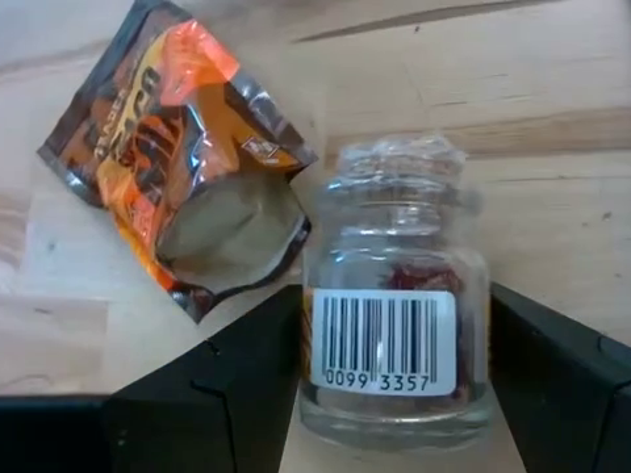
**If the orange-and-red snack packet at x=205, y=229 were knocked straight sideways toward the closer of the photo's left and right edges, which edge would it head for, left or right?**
left

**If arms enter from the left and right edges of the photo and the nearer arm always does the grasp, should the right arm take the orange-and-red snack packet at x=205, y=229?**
no

